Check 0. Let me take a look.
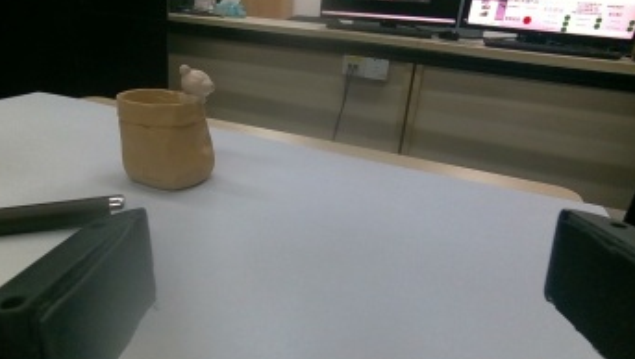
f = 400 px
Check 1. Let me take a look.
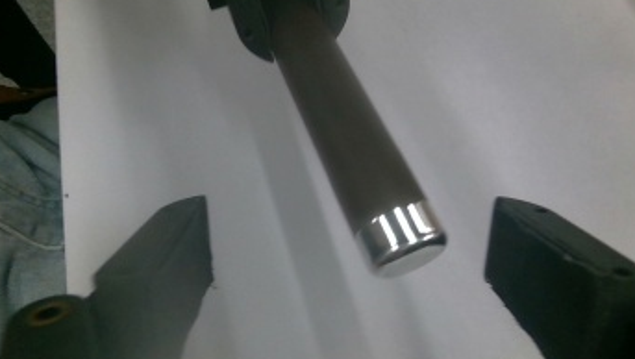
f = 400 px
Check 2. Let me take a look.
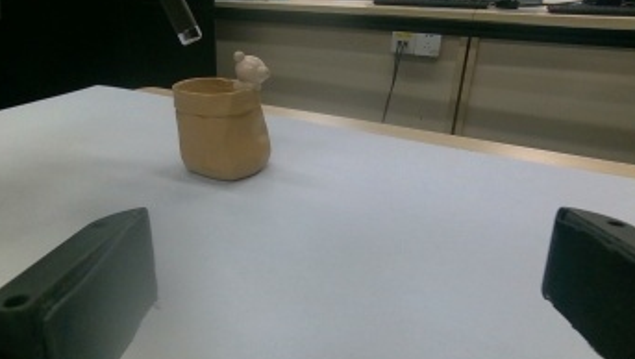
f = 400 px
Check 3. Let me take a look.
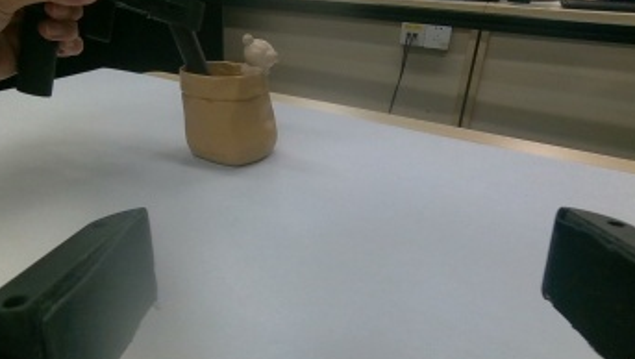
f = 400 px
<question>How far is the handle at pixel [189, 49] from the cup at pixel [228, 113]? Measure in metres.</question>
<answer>0.070m</answer>
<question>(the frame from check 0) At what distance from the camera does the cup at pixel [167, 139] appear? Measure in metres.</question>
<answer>0.347m</answer>
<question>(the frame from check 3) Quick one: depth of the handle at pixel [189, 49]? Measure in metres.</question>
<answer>0.350m</answer>
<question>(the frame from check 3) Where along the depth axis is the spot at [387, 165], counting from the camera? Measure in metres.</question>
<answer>0.372m</answer>
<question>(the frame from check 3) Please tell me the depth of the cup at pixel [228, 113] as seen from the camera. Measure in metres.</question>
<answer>0.337m</answer>
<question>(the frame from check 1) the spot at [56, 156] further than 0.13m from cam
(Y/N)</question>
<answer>Y</answer>
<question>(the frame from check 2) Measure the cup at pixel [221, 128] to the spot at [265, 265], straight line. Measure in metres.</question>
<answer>0.138m</answer>
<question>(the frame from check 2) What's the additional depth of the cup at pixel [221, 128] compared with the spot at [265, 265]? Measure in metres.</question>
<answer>0.084m</answer>
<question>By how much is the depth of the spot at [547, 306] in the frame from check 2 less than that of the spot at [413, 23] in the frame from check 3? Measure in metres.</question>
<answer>1.184m</answer>
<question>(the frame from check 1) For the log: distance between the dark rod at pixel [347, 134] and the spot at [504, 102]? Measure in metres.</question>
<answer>0.127m</answer>
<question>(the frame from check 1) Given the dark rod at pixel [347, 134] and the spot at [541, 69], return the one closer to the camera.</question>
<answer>the dark rod at pixel [347, 134]</answer>
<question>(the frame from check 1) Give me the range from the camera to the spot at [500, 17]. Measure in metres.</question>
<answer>0.207m</answer>
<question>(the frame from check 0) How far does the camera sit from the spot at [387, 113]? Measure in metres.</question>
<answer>1.557m</answer>
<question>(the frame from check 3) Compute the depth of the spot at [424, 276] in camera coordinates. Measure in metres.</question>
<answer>0.237m</answer>
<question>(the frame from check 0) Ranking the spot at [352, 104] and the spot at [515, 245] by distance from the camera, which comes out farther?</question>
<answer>the spot at [352, 104]</answer>
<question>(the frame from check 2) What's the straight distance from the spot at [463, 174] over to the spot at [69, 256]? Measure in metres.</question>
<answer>0.360m</answer>
